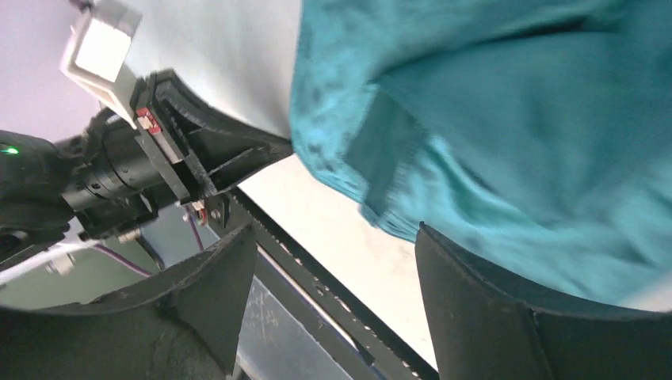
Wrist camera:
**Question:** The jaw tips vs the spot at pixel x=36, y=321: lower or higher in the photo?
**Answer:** higher

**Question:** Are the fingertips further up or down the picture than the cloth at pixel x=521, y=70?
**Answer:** down

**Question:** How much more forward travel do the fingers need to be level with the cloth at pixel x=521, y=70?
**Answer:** about 74 mm

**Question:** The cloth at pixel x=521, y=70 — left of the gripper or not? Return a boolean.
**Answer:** false

